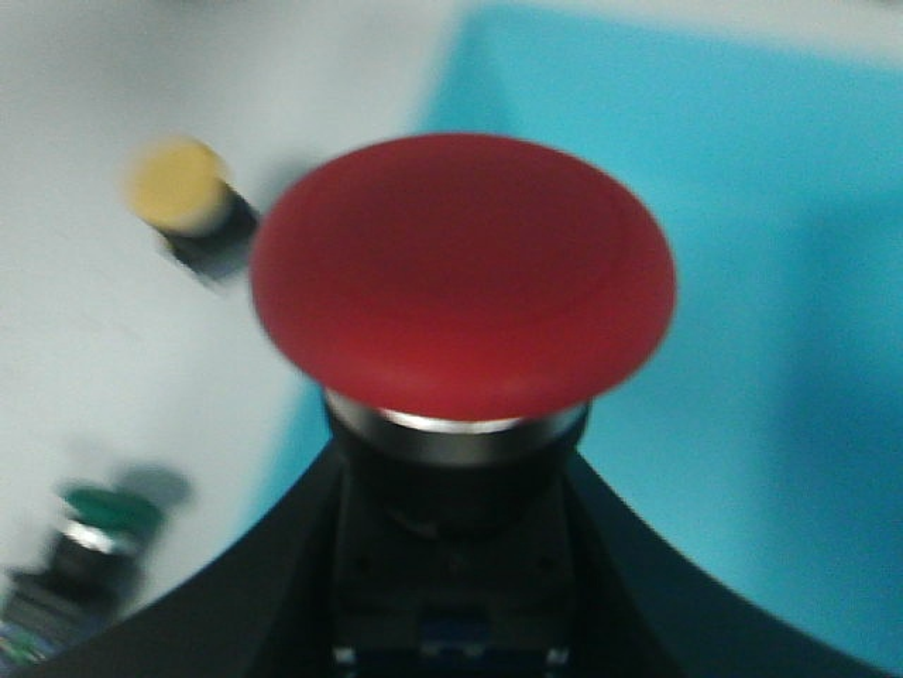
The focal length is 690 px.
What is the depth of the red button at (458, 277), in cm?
6.7
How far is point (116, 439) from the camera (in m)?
0.31
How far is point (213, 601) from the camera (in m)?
0.07
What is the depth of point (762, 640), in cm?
6.3
